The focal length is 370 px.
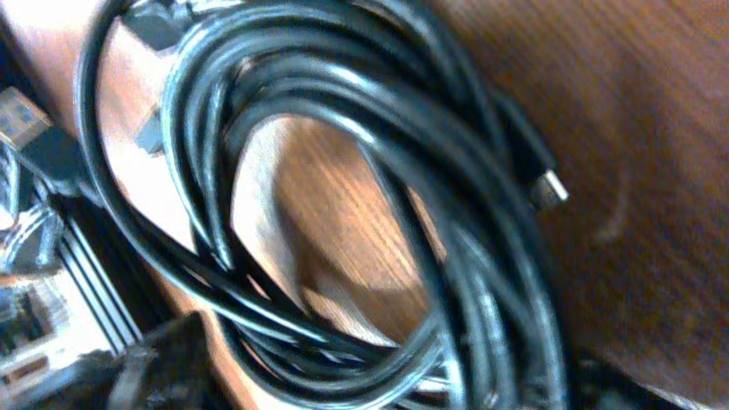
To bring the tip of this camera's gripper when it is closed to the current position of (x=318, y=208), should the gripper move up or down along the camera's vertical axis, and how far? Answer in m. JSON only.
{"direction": "up", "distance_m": 0.033}

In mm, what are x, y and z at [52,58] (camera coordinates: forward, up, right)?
(218, 86, -183)

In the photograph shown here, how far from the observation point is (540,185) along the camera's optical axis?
75 mm

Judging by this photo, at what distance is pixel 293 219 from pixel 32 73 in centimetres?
23.4

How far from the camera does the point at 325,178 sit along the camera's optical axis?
0.397 feet

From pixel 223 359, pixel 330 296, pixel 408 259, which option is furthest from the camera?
pixel 223 359

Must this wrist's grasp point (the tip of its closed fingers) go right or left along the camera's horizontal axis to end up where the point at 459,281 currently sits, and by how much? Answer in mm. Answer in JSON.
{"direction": "right", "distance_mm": 19}

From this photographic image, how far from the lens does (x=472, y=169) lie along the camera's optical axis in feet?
0.215

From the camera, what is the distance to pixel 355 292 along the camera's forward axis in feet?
0.412

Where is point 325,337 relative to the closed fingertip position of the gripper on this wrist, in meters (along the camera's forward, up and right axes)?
(0.025, -0.009, -0.012)

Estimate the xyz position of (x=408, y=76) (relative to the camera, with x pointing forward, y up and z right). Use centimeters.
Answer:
(7.2, 2.5, 0.9)

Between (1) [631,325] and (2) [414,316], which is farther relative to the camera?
(2) [414,316]

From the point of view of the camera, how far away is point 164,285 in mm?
208

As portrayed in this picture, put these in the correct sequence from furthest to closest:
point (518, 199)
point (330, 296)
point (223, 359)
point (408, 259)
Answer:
point (223, 359), point (330, 296), point (408, 259), point (518, 199)

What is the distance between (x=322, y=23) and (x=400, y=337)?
9.4 cm

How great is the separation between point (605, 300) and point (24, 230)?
0.296 meters

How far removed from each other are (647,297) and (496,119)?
0.170 feet

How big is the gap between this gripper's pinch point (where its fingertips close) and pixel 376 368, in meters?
0.016

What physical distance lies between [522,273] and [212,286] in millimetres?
98

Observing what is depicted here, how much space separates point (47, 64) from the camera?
223 millimetres

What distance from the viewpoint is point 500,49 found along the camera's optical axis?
8.3 cm

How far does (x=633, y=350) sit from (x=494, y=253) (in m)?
0.047

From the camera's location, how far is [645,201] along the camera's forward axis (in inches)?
2.96

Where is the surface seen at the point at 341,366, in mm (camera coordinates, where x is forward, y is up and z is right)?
(117, -52, -7)

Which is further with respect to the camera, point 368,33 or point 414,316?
point 414,316

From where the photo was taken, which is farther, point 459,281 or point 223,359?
point 223,359

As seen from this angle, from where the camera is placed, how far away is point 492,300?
0.232 ft
